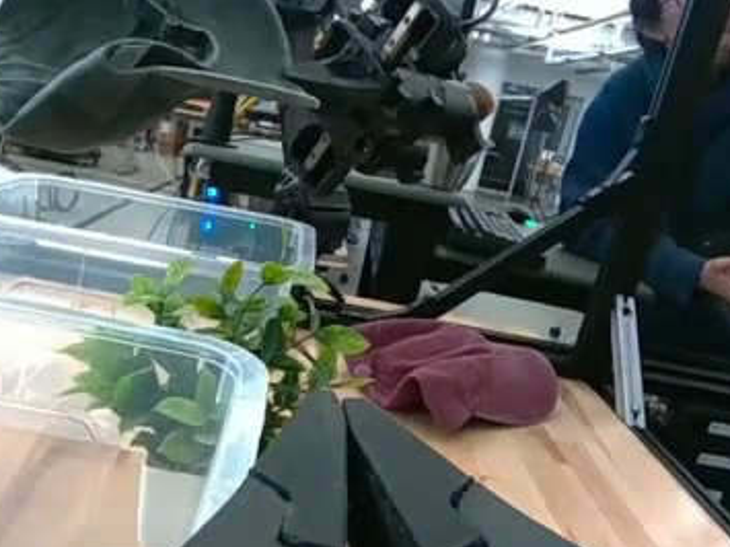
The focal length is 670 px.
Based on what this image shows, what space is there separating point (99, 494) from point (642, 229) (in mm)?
705

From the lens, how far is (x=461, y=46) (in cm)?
57.9

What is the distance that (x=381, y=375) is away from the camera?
2.094 feet

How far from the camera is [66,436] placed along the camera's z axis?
0.919 ft

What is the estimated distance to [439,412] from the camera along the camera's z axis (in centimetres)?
61.4

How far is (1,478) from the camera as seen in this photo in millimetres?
283

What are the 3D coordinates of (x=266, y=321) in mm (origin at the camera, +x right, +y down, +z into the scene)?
(-54, 26, 353)

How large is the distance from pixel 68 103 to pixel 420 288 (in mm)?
894

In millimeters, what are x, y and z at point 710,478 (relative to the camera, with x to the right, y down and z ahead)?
(450, 270, 914)

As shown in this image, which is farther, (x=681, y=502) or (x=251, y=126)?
(x=251, y=126)

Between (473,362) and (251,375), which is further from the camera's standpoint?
(473,362)

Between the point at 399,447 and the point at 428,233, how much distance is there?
1.111 metres

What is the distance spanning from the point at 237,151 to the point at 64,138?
84.9 cm

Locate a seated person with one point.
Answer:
(704, 128)

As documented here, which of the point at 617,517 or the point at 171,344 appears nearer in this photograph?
the point at 171,344

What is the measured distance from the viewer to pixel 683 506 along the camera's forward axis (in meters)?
0.584

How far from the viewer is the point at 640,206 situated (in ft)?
2.674

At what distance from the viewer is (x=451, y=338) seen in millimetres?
689
